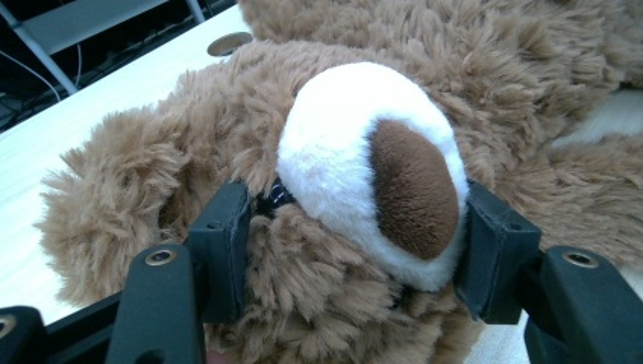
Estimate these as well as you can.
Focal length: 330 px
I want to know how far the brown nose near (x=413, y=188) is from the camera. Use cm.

Roughly 8.5 cm.

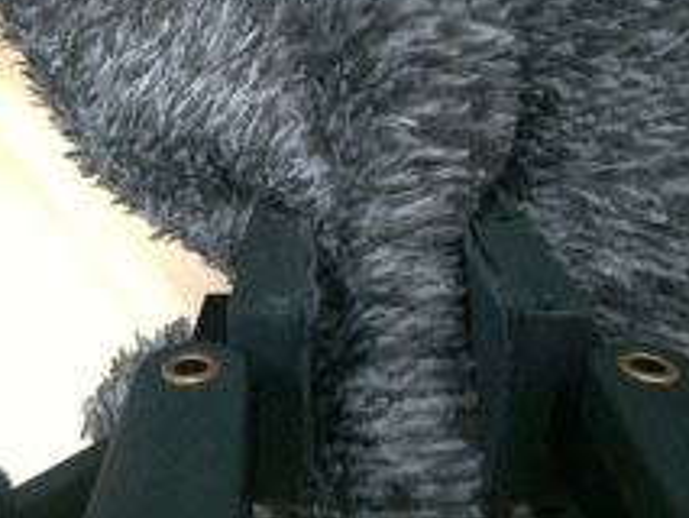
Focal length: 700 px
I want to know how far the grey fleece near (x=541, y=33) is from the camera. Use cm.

Roughly 9.8 cm.

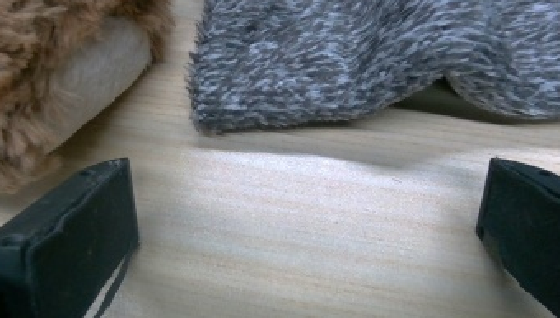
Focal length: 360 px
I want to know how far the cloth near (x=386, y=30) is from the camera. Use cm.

Roughly 9.7 cm.

